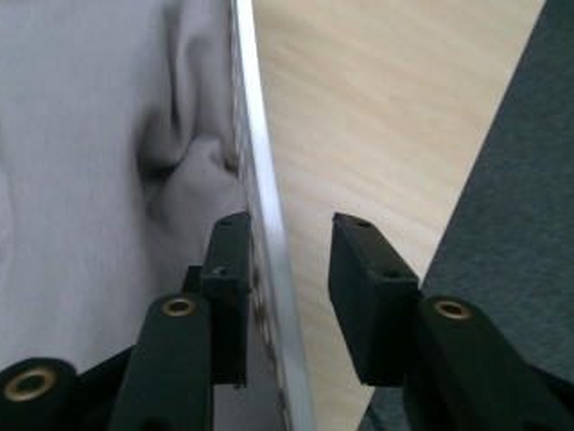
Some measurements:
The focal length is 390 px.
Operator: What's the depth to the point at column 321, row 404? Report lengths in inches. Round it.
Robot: 7 inches
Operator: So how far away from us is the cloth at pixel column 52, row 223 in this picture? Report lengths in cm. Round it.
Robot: 17 centimetres
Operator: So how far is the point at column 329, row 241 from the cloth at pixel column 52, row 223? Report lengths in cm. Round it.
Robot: 13 centimetres
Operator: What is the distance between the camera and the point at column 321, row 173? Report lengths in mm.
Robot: 215 millimetres
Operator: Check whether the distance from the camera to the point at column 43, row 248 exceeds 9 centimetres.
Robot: Yes
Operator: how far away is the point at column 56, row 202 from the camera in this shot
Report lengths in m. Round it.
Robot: 0.17 metres
